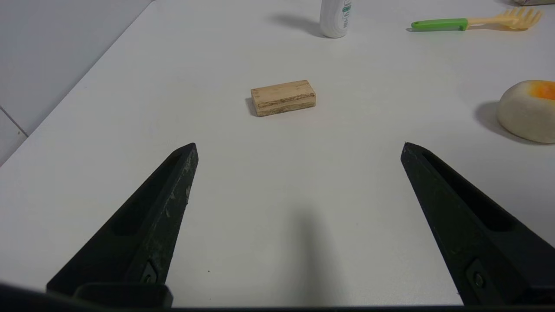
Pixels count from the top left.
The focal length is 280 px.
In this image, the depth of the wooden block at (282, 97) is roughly 323 mm.
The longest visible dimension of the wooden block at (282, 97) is 74 mm.
